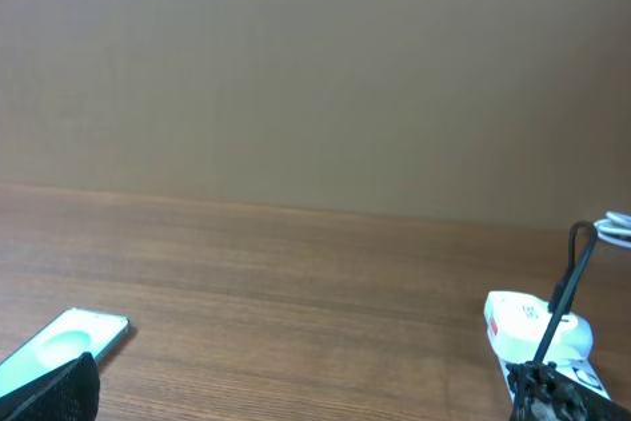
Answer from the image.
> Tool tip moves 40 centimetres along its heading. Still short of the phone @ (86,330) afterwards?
No.
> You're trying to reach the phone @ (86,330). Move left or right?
Left.
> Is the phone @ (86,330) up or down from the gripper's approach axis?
Down.
